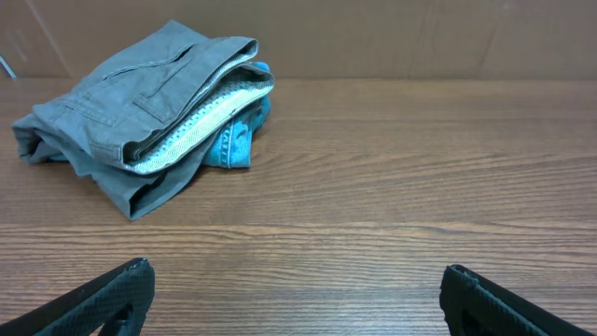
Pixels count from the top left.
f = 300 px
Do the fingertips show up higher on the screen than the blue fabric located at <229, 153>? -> No.
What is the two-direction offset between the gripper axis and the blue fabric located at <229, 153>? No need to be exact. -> Left 8 centimetres, down 7 centimetres.
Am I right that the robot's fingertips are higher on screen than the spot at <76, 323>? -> Yes.
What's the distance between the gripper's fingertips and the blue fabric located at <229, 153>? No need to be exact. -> About 29 centimetres.
